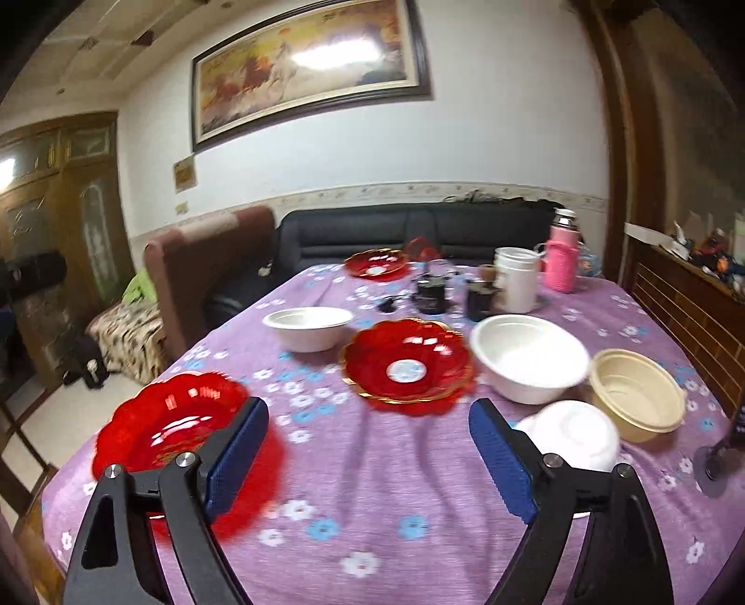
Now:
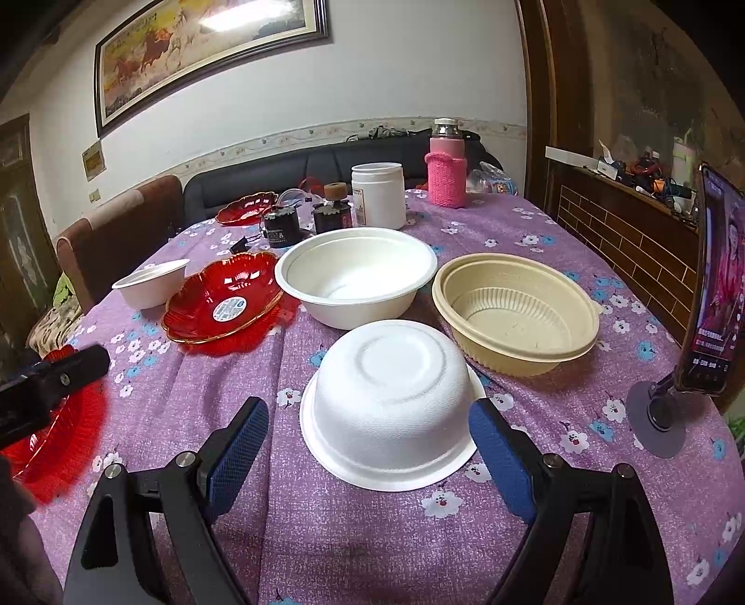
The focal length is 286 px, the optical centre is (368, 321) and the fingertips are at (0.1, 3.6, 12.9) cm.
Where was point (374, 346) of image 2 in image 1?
[573, 419]
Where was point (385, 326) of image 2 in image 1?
[573, 405]
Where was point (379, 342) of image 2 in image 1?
[576, 417]
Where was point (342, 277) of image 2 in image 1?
[510, 357]
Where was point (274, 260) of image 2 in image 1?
[446, 332]
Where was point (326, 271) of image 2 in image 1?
[499, 351]
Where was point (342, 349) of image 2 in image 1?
[552, 420]
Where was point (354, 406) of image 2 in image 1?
[571, 458]
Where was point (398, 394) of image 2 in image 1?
[592, 451]
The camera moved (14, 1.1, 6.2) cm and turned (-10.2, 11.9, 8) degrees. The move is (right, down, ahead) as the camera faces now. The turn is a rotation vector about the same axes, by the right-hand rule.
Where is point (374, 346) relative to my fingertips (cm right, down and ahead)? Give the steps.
Same point in image 1: (573, 419)
Lens distortion: too large to triangulate
Depth by eye ≈ 18.0 cm
Right of the camera = (x - centre x) × depth / focal length = (374 - 368) × 18.0 / 286 = 0.4 cm
Down from the camera = (y - centre y) × depth / focal length = (346 - 321) × 18.0 / 286 = 1.6 cm
Offset = (right, down, depth) - fingertips = (0.4, 1.6, 18.0) - (0.1, 3.6, 12.9) = (0.3, -2.0, 5.1) cm
Between the fingers? no
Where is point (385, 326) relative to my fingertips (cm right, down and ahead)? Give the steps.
Same point in image 1: (573, 405)
Lens distortion: too large to triangulate
Depth by eye ≈ 19.5 cm
Right of the camera = (x - centre x) × depth / focal length = (385 - 368) × 19.5 / 286 = 1.2 cm
Down from the camera = (y - centre y) × depth / focal length = (326 - 321) × 19.5 / 286 = 0.3 cm
Offset = (right, down, depth) - fingertips = (1.2, 0.3, 19.5) - (0.1, 3.6, 12.9) = (1.1, -3.3, 6.6) cm
Between the fingers? no
